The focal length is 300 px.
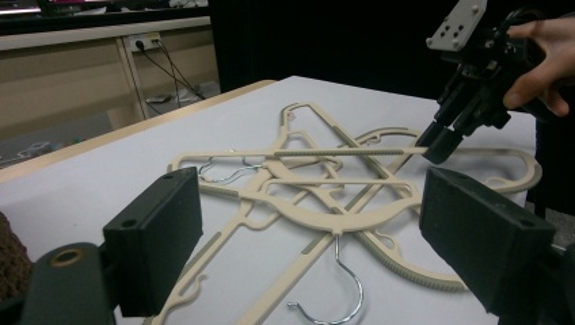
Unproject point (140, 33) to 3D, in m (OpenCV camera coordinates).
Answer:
(-0.726, -0.639, 1.438)

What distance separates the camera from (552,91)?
28.5 centimetres

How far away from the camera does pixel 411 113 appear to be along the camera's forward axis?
50.5 cm

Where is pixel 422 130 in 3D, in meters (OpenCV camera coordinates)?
(0.204, -0.049, 0.446)

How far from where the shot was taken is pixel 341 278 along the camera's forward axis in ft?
0.742

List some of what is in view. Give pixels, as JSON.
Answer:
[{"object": "raised hanger bar", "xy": [346, 153]}, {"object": "hangers", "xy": [339, 183]}]

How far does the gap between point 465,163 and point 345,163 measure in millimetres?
150

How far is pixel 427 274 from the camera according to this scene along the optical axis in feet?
0.717

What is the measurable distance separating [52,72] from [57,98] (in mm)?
113

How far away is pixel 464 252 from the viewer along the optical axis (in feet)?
0.259

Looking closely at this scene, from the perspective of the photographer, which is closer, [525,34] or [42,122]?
[525,34]

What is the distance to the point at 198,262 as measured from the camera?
0.244m

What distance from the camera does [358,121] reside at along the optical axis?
1.584 ft

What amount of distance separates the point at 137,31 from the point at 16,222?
1.384 metres

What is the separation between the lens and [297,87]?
64.8 centimetres

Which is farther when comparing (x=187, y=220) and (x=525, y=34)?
(x=525, y=34)

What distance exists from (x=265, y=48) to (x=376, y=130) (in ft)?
3.723

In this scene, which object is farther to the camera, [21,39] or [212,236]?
[21,39]
